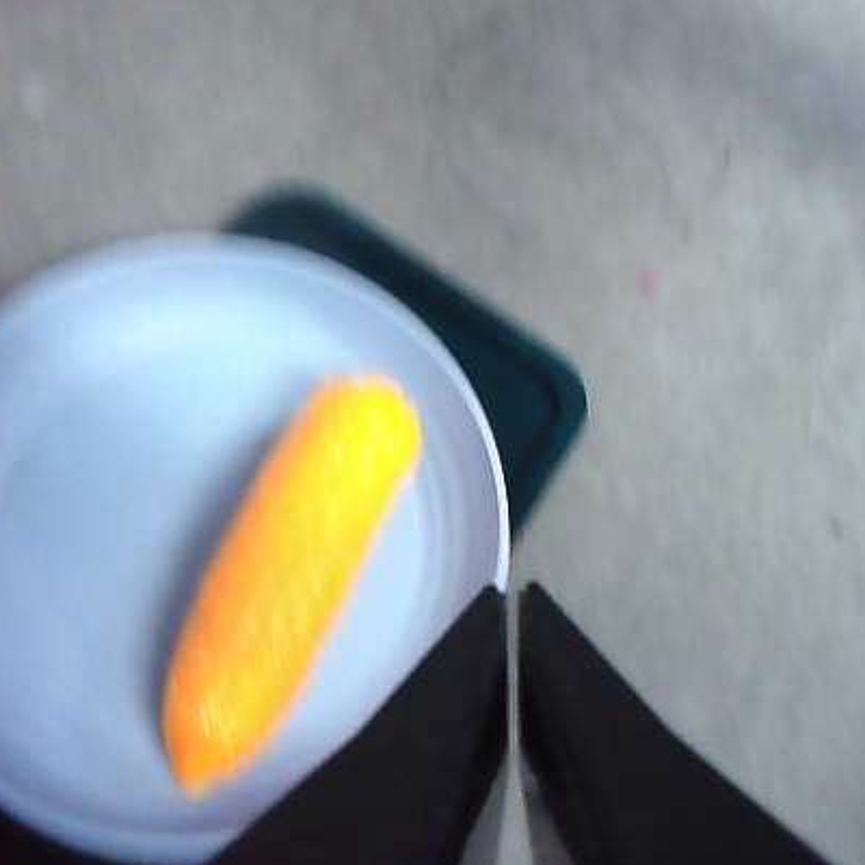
Could you tell me the width of the corn at 286,578 (centimeters)? Number only.
4.5
longest dimension the corn at 286,578
Use centimeters. Number only.
15.4
What's the camera depth reading for the plate at 42,504 (centimeters)? Number only.
34.5
